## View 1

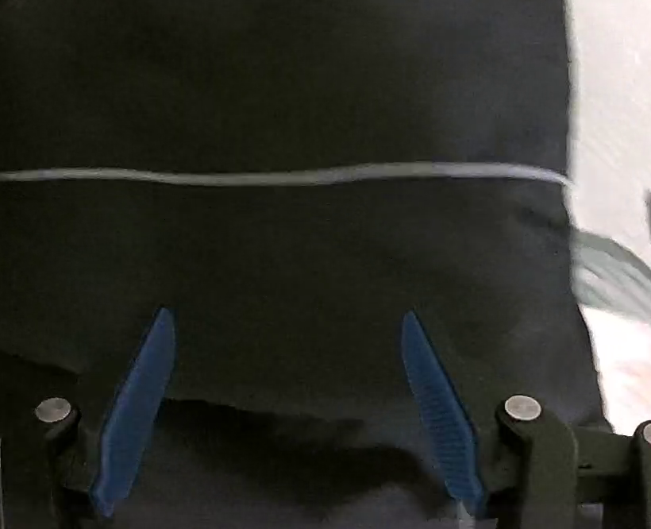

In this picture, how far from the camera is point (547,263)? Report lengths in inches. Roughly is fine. roughly 7 inches
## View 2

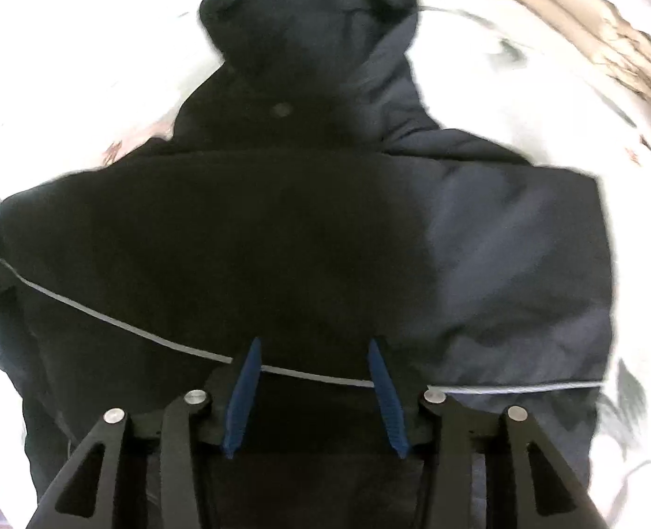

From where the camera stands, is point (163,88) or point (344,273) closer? point (344,273)
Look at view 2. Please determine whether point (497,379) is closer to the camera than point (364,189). yes
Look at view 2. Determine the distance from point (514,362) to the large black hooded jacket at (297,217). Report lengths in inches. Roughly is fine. roughly 5 inches
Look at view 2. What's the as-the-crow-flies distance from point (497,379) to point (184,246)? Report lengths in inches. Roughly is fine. roughly 7 inches
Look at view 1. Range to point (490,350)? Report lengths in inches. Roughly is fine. roughly 7 inches
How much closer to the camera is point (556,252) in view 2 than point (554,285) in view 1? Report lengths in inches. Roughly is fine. 2 inches
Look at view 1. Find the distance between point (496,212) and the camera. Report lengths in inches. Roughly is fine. roughly 7 inches
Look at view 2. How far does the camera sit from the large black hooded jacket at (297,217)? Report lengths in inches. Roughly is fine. roughly 5 inches
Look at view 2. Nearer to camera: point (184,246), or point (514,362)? point (514,362)
